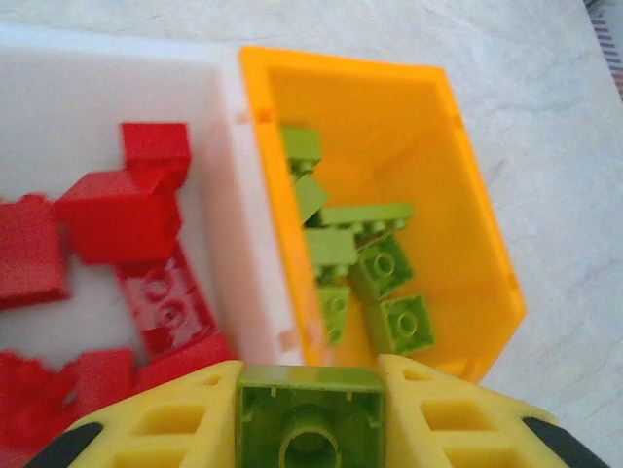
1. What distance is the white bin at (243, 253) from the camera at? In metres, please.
0.153
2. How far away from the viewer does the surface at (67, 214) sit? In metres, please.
0.155
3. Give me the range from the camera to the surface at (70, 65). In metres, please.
0.134
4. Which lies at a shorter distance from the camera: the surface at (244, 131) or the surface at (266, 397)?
surface at (266, 397)
